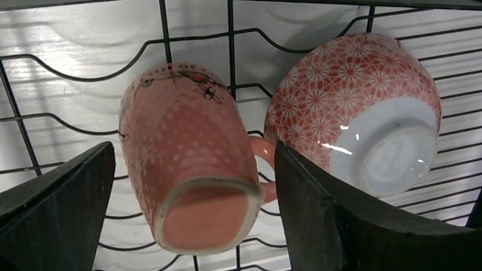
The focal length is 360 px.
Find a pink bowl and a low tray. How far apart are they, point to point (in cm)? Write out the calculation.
Pink bowl: at (354, 110), depth ≈ 19.0 cm
Low tray: at (43, 72), depth ≈ 20.2 cm
Gap across the image ≈ 17.2 cm
Depth gap = 20.2 - 19.0 = 1.2 cm
Straight-line distance = √(gap across the image² + depth gap²) = √(17.2² + 1.2²) = 17.2 cm
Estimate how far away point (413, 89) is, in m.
0.201
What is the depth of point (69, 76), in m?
0.203
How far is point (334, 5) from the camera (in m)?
0.217
